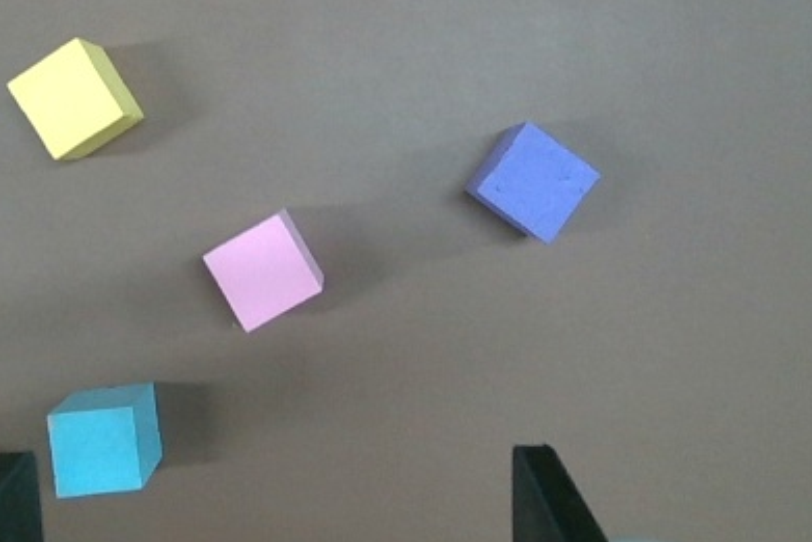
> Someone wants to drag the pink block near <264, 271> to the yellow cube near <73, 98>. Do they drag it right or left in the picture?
left
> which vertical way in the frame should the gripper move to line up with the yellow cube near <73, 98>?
up
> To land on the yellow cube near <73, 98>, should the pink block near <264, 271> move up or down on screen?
up
